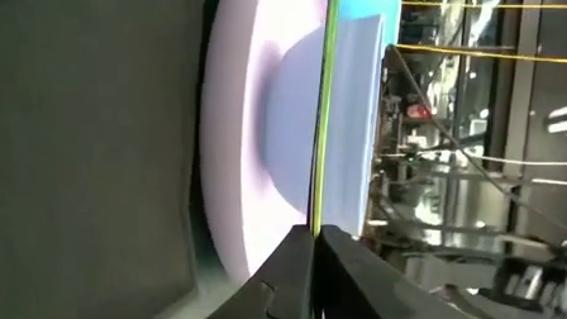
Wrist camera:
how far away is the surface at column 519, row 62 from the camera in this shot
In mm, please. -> 3251 mm from the camera.
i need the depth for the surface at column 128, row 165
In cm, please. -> The depth is 13.8 cm.
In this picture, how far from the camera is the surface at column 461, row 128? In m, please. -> 3.470 m or so.
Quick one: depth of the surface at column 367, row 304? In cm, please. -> The depth is 6.6 cm.
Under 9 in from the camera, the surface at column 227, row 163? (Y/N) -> Y
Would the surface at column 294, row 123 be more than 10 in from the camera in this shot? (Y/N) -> N
